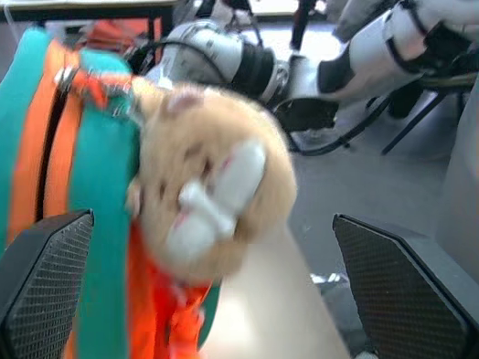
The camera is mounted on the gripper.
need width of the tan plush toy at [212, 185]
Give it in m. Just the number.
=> 0.074
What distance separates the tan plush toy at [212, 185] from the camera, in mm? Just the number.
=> 156
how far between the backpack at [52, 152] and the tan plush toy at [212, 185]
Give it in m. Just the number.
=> 0.070
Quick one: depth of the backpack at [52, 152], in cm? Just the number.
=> 15.3
